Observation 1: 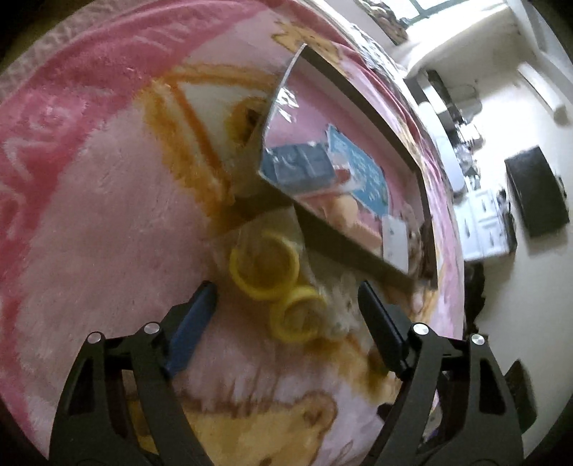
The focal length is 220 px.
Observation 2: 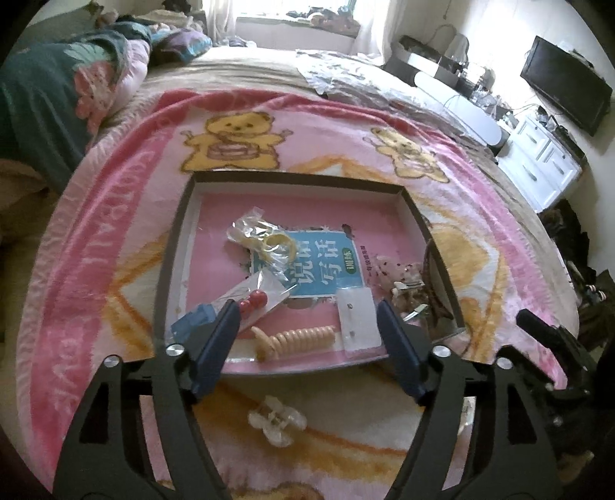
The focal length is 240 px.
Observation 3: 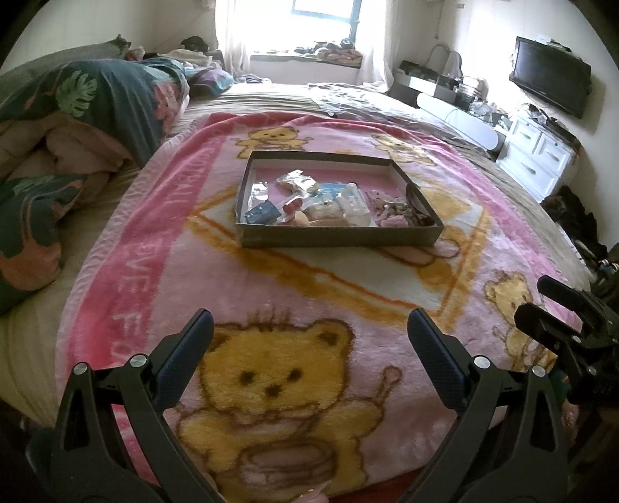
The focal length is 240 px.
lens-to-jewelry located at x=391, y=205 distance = 35.7 centimetres
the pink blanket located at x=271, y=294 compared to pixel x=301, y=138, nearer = The pink blanket located at x=271, y=294
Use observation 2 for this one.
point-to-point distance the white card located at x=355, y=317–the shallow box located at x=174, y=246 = 19.3 centimetres
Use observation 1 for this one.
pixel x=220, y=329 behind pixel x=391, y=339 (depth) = 3.1 centimetres
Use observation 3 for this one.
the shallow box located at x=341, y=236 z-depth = 30.4 centimetres
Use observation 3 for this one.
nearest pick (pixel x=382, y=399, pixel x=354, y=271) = Pixel x=382, y=399
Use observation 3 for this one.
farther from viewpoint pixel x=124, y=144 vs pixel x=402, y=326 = Pixel x=124, y=144
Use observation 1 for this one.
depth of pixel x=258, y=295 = 11.3 centimetres
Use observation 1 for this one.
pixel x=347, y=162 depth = 22.5 centimetres
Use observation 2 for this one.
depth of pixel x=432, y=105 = 91.4 centimetres
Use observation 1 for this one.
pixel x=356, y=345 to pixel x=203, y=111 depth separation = 3.0 centimetres
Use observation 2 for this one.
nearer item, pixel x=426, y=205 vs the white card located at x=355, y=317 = The white card located at x=355, y=317
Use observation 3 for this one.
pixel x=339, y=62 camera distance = 219.4 centimetres
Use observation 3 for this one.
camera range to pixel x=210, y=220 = 33.7 centimetres
